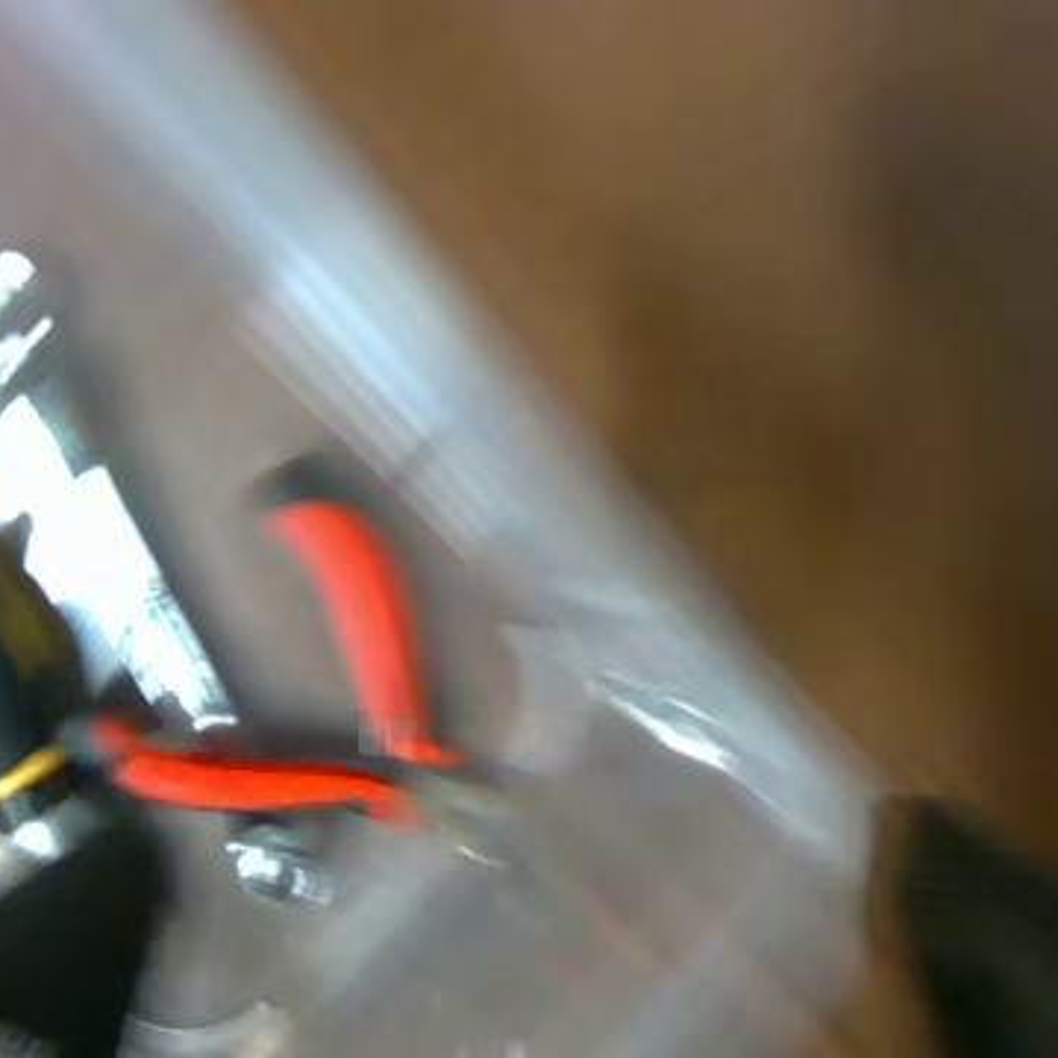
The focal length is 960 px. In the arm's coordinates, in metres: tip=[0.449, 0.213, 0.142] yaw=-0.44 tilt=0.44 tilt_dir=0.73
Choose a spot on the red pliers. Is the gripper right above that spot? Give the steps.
Red pliers: pixel (315, 524)
Where the gripper would land: (417, 643)
Error right in the picture ≈ -0.027 m
Error up in the picture ≈ 0.031 m
Picture right, in the arm's axes = (cos(yaw), sin(yaw)) = (cos(-0.44), sin(-0.44)) = (0.905, -0.426)
Picture up, in the arm's axes = (-sin(yaw), cos(yaw)) = (0.426, 0.905)
Move = error right × picture right + error up × picture up = -0.027 × (0.905, -0.426) + 0.031 × (0.426, 0.905) = (-0.011, 0.040) m
New position = tip + move = (0.449, 0.213) + (-0.011, 0.040) = (0.438, 0.253) m
Distance to move = √((-0.011)² + 0.040²) = 0.041 m
Lined up (within 0.02 m)? 0.041 ≥ 0.02, so no
